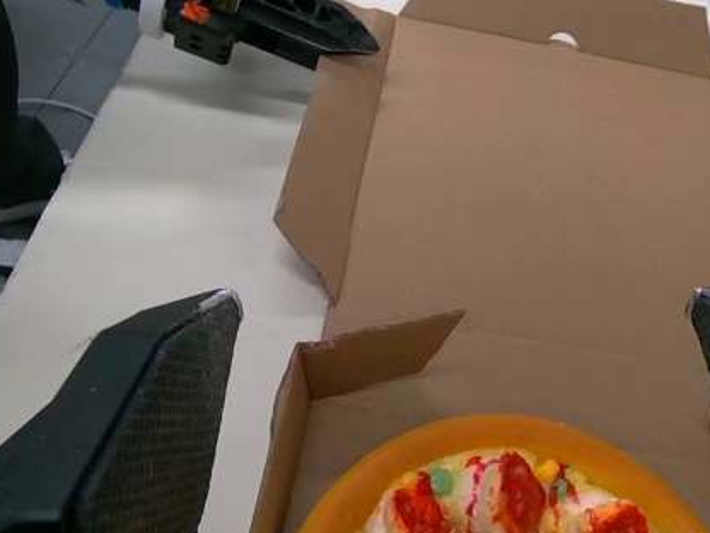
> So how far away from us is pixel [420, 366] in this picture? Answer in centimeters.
27.6cm
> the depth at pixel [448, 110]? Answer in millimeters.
370mm
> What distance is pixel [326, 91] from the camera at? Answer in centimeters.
33.8cm
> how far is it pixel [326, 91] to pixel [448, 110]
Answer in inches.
2.9in
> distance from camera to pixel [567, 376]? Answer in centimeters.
28.0cm
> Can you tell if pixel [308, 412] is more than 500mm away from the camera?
no
